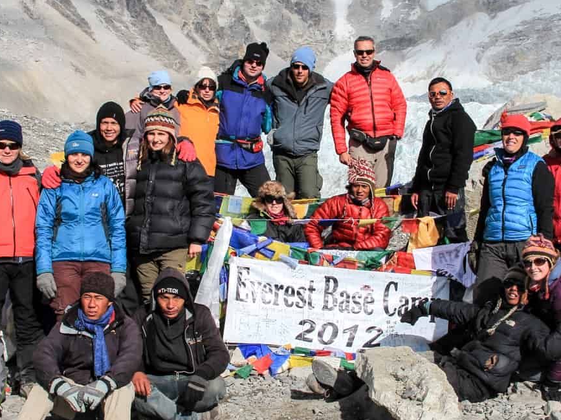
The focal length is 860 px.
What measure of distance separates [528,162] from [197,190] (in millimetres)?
2181

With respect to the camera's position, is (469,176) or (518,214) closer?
(518,214)

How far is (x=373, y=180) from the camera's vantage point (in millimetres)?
6787

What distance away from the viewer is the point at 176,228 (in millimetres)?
5757

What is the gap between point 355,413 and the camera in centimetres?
535

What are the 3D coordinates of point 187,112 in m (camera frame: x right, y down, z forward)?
(-0.74, -0.78, 6.89)

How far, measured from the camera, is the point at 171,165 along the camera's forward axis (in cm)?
578

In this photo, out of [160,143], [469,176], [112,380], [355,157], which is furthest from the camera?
[469,176]

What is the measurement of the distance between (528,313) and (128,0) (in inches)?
2679

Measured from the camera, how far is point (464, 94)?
119 ft

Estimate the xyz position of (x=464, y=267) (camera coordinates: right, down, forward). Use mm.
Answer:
(1382, 435, 6526)

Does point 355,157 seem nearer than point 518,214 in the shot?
No

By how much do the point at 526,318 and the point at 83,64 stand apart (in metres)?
50.8

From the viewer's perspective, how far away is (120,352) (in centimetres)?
498

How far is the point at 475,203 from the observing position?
9430 mm

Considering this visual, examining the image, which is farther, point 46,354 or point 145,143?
point 145,143

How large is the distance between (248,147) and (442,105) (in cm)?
166

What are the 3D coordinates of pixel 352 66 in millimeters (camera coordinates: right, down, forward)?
(628, -1260, 7558)

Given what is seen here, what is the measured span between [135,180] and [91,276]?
1084 millimetres

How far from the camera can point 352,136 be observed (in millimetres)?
7292

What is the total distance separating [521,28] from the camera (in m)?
60.9

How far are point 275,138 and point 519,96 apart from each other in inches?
311

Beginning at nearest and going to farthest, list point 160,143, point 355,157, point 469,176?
point 160,143, point 355,157, point 469,176
